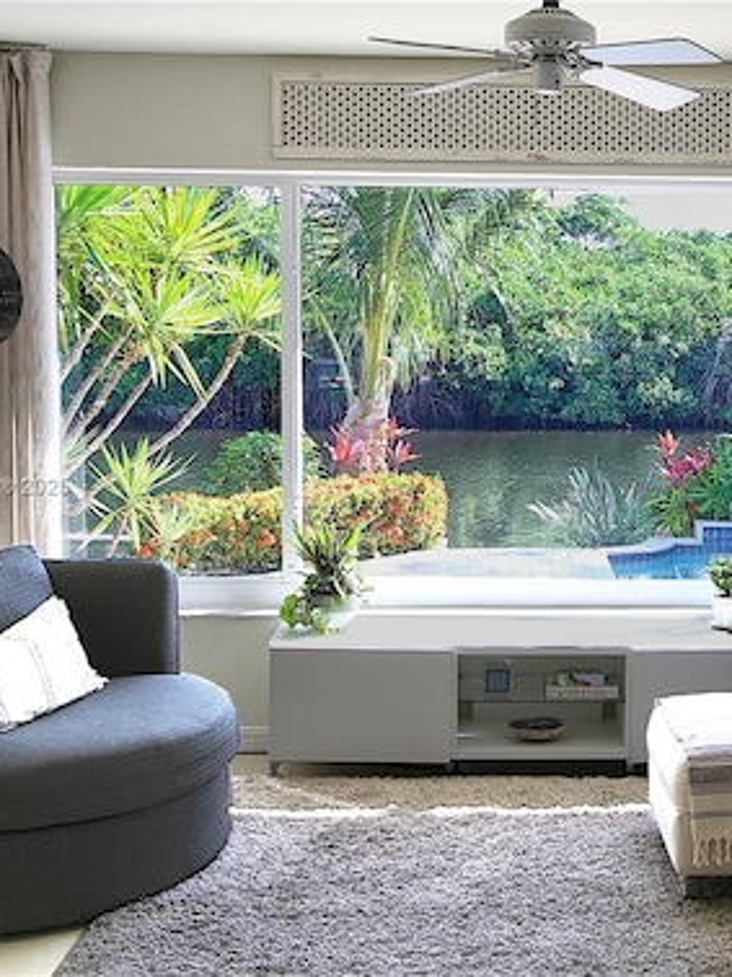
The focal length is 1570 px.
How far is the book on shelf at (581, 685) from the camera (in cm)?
541.0
